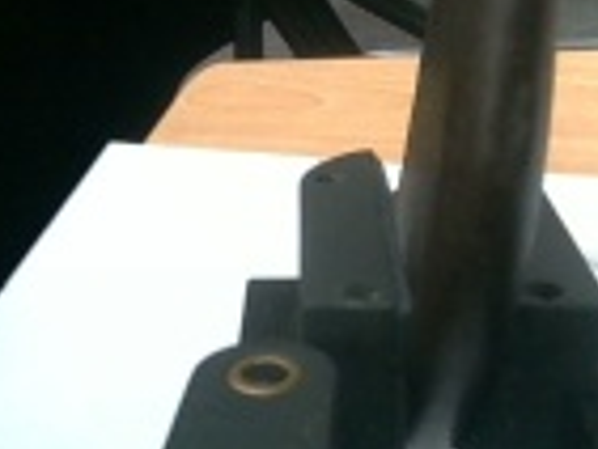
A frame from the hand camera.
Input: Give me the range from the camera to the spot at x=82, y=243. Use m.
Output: 0.583
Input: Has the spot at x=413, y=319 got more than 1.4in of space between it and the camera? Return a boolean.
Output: True
